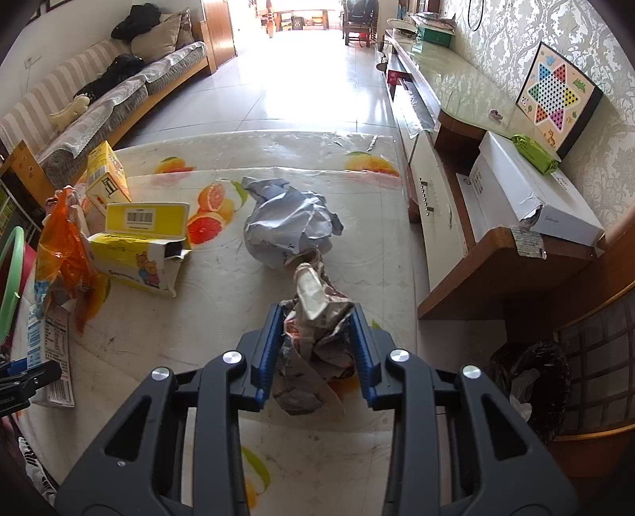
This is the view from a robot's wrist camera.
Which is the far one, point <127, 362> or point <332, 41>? point <332, 41>
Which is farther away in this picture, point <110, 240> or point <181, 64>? point <181, 64>
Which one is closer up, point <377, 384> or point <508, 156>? point <377, 384>
